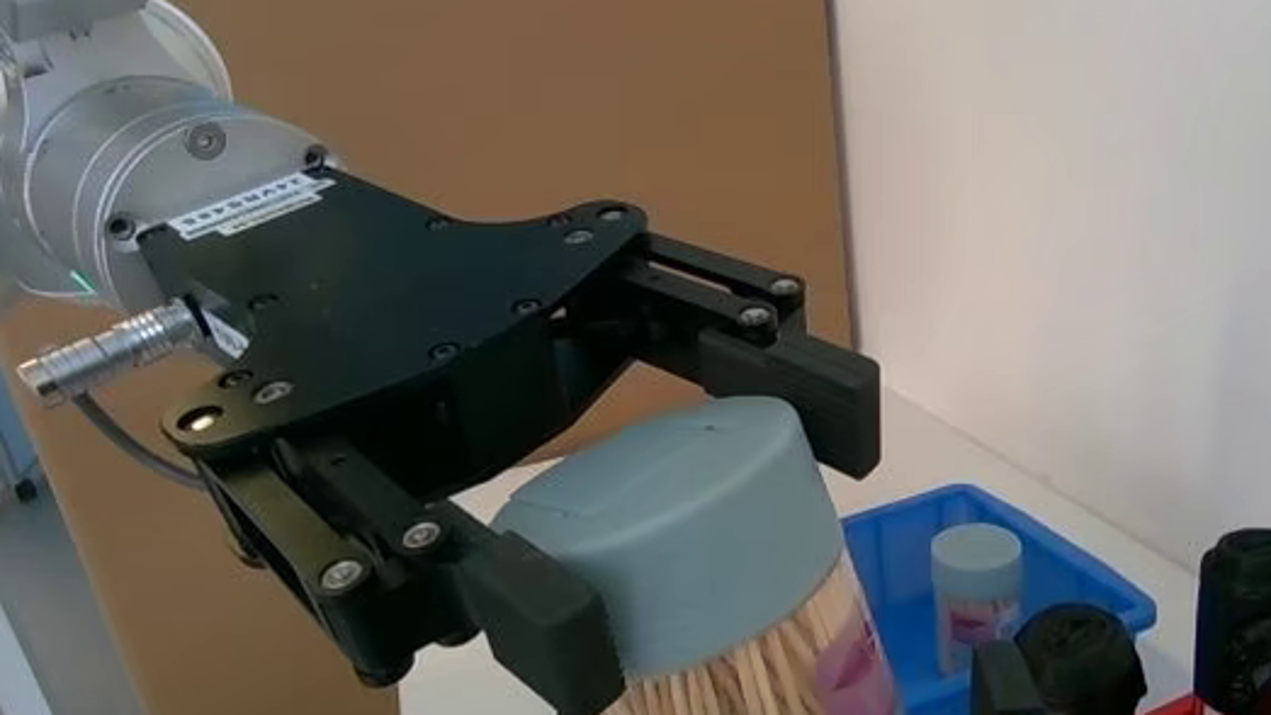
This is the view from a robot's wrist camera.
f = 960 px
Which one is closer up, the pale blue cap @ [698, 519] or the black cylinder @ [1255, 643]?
It's the pale blue cap.

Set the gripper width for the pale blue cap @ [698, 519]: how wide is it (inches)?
Just about 1.4in.

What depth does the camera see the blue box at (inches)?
Approximately 23.7in.

